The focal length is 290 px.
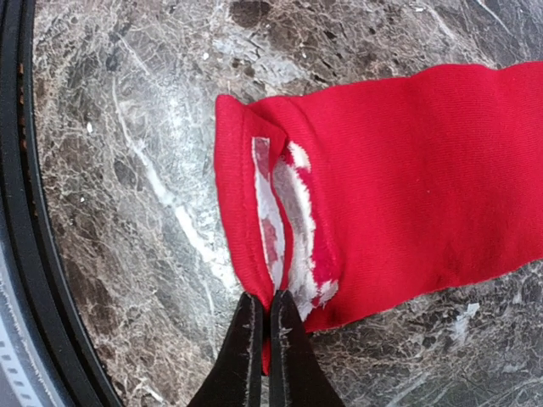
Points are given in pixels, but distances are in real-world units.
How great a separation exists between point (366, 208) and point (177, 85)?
0.09 metres

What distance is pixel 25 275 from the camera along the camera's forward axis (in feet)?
0.42

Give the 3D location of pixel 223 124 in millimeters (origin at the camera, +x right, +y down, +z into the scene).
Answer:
(-12, -23, 82)

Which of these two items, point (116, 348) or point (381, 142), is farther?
point (116, 348)

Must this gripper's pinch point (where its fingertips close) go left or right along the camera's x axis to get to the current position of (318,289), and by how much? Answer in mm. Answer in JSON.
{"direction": "right", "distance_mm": 17}

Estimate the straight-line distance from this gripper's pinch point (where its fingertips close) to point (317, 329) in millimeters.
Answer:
29

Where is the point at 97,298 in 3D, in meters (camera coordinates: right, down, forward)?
(-0.079, 0.045, 0.119)

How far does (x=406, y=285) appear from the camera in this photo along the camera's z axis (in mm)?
90

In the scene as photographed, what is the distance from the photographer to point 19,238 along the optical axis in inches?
5.06

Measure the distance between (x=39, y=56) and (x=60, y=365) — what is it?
0.615ft

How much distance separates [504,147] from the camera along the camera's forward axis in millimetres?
81

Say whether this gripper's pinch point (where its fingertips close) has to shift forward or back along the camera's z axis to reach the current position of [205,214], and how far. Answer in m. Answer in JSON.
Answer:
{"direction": "forward", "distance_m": 0.028}

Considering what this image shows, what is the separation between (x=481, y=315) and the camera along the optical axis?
9.0cm

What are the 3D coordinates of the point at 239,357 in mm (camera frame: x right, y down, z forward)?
(-5, 30, 51)

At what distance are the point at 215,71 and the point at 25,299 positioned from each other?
17.0 centimetres

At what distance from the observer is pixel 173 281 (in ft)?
0.36

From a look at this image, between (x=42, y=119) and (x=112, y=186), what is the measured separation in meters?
0.07

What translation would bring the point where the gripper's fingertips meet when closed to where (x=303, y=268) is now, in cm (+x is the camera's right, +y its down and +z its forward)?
(1.2, -1.0, 1.0)

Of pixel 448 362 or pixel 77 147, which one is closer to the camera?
pixel 448 362

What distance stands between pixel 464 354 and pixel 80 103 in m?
0.21

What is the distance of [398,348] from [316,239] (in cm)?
5.9

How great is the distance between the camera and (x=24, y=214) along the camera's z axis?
12.7cm

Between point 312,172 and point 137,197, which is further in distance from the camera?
point 137,197

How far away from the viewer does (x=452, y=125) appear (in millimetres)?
85

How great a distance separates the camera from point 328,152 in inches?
3.66
